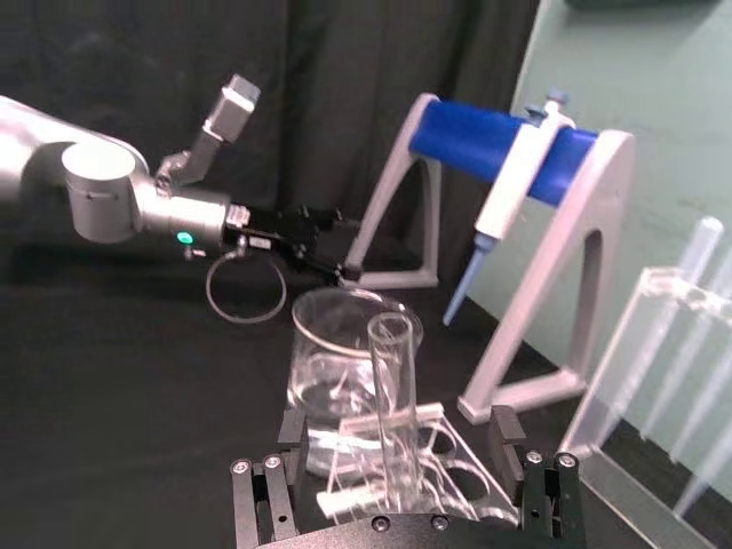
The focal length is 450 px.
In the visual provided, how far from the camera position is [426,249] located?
69.8 cm

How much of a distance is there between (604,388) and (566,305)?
557 millimetres

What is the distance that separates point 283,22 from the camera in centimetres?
77.7

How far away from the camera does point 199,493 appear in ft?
1.019

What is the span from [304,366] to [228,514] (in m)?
0.111

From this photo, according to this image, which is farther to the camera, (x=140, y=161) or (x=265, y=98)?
(x=265, y=98)

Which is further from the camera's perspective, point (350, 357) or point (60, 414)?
point (60, 414)

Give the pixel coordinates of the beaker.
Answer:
[341, 356]

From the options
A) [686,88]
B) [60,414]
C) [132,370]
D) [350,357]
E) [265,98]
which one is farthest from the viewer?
[265,98]

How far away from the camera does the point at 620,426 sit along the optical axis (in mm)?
461

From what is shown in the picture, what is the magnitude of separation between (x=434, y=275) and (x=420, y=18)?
508mm

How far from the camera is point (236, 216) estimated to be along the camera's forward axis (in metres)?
0.468

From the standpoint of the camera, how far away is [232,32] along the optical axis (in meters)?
0.761

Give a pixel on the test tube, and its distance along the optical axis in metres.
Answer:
(395,400), 0.187 metres

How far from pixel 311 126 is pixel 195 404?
64.4 centimetres

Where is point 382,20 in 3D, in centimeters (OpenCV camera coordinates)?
(3.2, -47.6, 83.3)

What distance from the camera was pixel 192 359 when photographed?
440 mm

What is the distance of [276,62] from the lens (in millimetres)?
805

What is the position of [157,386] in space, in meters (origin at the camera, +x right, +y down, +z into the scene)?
(-0.185, 0.098, 0.399)
